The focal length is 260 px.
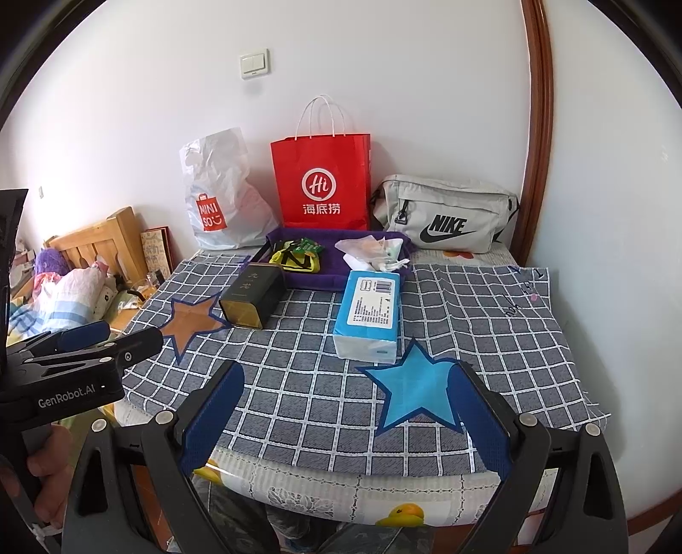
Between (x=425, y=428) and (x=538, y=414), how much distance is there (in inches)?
6.81

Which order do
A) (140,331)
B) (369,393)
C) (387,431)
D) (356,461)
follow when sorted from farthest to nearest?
(369,393) → (387,431) → (356,461) → (140,331)

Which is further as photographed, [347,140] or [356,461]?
[347,140]

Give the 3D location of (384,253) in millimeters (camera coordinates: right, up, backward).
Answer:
(78, 76, -536)

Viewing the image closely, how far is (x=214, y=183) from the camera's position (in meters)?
0.535

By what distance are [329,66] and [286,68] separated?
118 millimetres

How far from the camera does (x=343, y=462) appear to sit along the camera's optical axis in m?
0.258

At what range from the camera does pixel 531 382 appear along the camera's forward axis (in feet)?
1.024

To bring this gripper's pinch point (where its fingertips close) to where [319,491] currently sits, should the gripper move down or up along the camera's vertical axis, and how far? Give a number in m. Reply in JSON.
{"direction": "down", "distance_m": 0.192}

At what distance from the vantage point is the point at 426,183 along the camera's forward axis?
574 mm

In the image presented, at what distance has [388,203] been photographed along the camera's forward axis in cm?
62.8

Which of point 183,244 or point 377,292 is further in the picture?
point 183,244

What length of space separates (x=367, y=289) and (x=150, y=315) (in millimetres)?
467

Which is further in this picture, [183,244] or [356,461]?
[183,244]

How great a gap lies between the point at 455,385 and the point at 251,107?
2.656 ft

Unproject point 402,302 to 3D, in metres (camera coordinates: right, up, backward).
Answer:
(0.104, -0.024, -0.482)

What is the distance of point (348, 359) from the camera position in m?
0.389

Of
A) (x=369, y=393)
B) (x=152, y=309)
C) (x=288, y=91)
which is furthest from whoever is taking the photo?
(x=288, y=91)

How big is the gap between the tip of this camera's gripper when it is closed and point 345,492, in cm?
21.7

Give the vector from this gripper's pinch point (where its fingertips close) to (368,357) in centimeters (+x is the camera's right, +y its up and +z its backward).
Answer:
(3.1, -6.2, -24.5)

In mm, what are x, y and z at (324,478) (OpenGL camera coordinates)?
(-26, -217, -245)

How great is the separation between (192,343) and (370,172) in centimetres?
57.7

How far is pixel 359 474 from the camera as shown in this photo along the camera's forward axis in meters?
0.246

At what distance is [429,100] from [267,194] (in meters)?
0.548

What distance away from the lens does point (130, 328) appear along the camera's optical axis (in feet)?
1.398

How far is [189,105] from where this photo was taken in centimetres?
57.0

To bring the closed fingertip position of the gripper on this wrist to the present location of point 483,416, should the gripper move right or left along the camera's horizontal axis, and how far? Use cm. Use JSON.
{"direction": "right", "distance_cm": 4.7}
